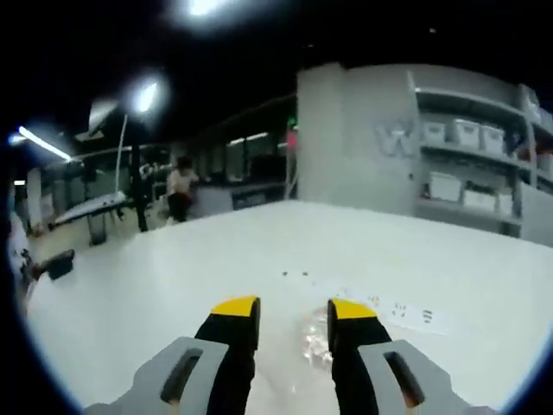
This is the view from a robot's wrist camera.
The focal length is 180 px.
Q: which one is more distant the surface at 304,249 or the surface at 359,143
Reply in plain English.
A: The surface at 359,143 sits farther back.
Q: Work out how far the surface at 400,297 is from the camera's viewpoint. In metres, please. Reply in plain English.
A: 0.2m or so.
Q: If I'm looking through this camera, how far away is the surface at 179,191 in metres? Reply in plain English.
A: It's 2.5m away.
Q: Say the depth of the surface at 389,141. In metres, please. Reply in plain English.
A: I'd say 2.2m.
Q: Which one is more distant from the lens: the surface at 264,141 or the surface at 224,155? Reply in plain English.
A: That's the surface at 224,155.
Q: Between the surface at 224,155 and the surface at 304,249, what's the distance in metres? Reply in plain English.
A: ~4.2m
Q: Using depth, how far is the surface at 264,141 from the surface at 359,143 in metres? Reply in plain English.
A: Around 1.8m, point to point.
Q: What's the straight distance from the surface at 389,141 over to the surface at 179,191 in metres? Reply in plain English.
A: It's about 3.2m.
